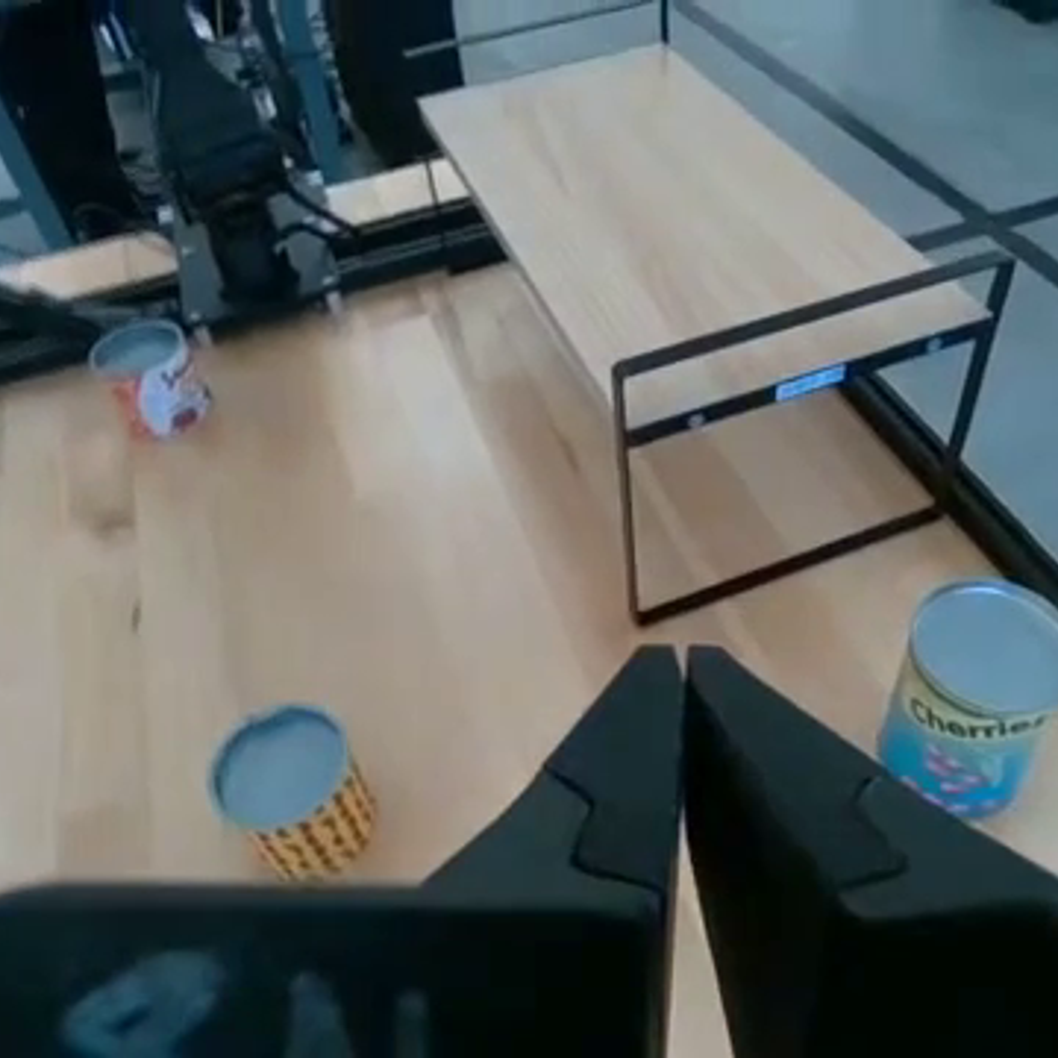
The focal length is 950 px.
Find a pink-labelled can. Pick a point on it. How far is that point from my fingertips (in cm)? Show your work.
Where the fingertips would meet: at (674, 683), depth ≈ 10.9 cm
Pink-labelled can: at (142, 357), depth ≈ 65.7 cm
Forward = object depth − fingertip depth = 65.7 − 10.9 = 54.8 cm
Right of the fingertips ≈ -31.8 cm
Down from the fingertips ≈ -13.4 cm
Distance = √(forward² + right² + down²) = √(54.8² + (-31.8)² + (-13.4)²) = 64.8 cm
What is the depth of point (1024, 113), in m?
2.73
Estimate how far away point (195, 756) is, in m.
0.50
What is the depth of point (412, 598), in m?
0.56
